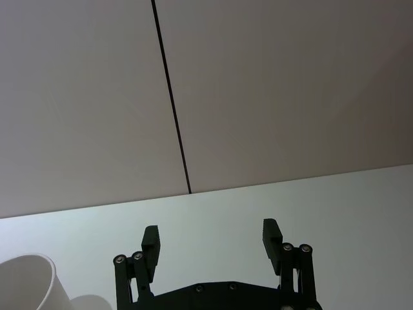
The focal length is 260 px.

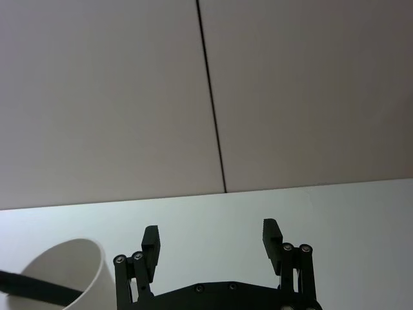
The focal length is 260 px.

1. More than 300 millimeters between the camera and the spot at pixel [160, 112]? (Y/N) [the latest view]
Y.
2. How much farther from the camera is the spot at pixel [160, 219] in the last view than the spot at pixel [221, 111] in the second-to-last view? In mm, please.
62 millimeters.
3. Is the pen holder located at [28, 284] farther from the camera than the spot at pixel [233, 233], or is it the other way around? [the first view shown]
The spot at pixel [233, 233].
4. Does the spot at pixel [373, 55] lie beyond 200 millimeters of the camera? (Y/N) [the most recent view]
Y.
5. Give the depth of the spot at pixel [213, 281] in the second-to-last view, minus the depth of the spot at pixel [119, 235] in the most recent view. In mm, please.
-91 millimeters.
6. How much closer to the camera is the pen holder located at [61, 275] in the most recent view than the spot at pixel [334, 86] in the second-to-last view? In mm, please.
92 millimeters.
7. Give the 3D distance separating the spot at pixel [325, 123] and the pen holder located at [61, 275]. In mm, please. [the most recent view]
Approx. 410 millimeters.
